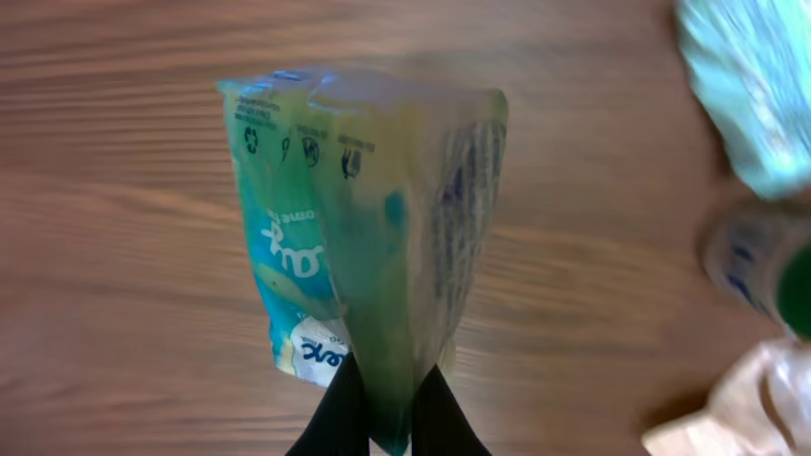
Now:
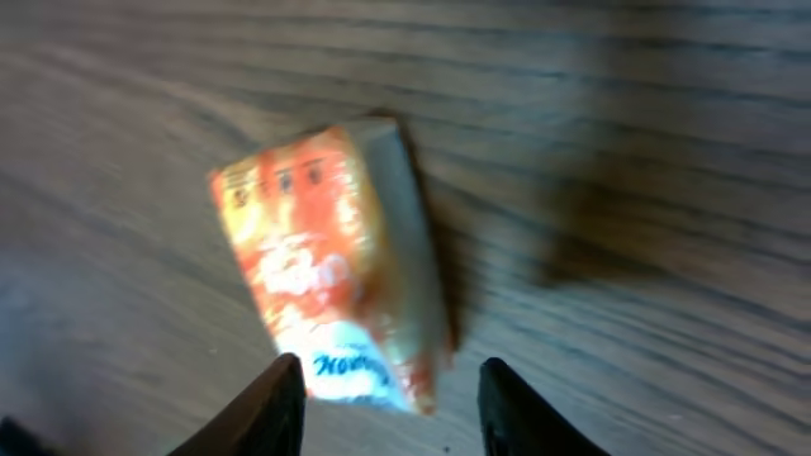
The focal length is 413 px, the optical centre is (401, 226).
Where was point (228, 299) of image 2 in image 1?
[142, 298]
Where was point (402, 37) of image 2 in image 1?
[218, 153]
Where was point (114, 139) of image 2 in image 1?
[56, 220]
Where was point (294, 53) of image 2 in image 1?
[172, 163]
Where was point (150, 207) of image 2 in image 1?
[83, 255]
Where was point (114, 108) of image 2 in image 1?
[58, 201]
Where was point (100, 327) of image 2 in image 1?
[25, 364]
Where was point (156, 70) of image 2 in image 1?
[91, 178]
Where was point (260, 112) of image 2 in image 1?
[156, 190]
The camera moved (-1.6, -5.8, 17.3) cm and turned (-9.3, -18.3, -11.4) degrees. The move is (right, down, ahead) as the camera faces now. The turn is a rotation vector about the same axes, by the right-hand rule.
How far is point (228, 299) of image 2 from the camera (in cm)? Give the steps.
Match in image 1: (142, 298)
Lens distortion: small
With the camera's turn undone = (142, 298) rotated by (9.3, 18.3, 11.4) degrees = (299, 192)
Shift in y = 192 - 299 = -107 px
Pixels from centre = 192 - 226 = -34 px
Depth = (focal length · move down - pixels from centre · move ahead) / shift = (413 · (-5.8) - (-34) · 17.3) / (-107) = (-2395.4 - (-588.2)) / (-107) = -1807.2 / (-107) = 16.9 cm
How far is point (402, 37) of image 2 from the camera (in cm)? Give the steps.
Match in image 1: (218, 153)
Lens distortion: small
With the camera's turn undone = (218, 153) rotated by (9.3, 18.3, 11.4) degrees = (379, 68)
Shift in y = 68 - 37 = 31 px
Pixels from centre = 68 - 226 = -158 px
Depth = (focal length · move down - pixels from centre · move ahead) / shift = (413 · (-5.8) - (-158) · 17.3) / 31 = (-2395.4 - (-2733.4)) / 31 = 338 / 31 = 10.9 cm
